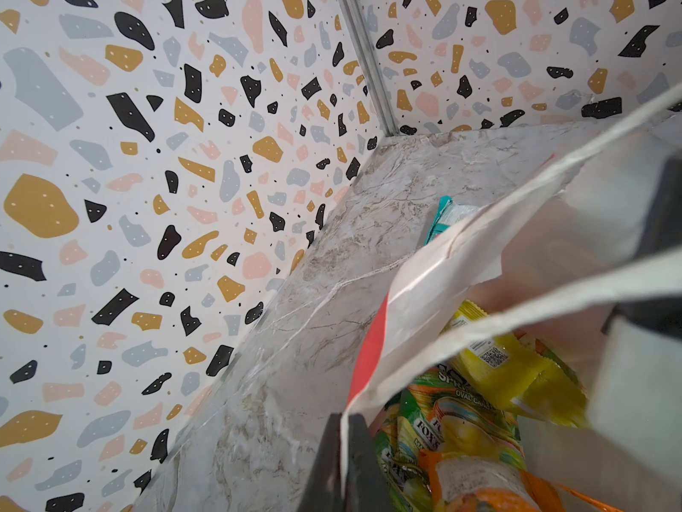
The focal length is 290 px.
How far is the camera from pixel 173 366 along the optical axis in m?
0.475

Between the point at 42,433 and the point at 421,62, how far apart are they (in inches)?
33.27

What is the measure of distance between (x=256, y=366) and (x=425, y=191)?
43.4cm

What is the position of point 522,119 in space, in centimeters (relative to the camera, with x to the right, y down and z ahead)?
(36.8, -25.8, 57.6)

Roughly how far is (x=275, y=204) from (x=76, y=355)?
1.173ft

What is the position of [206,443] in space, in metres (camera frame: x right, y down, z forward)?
(-0.208, 0.271, 0.440)

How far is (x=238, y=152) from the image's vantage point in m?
0.496

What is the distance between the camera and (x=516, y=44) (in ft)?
1.645

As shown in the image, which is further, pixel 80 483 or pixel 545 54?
pixel 545 54

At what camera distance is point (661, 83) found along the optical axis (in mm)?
431

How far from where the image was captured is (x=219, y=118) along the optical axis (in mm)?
464

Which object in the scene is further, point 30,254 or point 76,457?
point 76,457

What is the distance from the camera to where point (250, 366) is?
1.608 ft

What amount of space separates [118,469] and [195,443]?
0.388ft

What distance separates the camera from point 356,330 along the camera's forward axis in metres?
0.442

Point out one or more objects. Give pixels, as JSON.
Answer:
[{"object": "paper bag", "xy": [432, 274]}, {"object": "yellow packet", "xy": [509, 368]}]

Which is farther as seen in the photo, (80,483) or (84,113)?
(80,483)

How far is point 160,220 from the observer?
1.404ft
